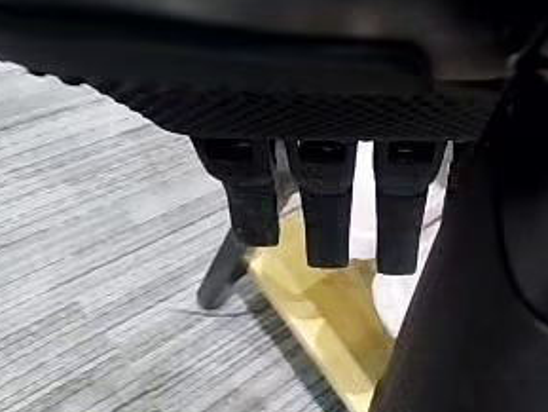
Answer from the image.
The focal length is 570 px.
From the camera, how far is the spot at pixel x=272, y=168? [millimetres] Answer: 133 mm
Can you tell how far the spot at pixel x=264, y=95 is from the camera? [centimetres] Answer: 8.1 cm
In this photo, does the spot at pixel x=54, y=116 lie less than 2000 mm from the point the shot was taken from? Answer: Yes
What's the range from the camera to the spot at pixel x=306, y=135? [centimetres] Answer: 9.1 cm
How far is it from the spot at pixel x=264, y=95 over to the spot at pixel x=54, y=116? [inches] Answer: 26.0 in
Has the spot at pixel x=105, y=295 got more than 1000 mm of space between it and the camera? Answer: No
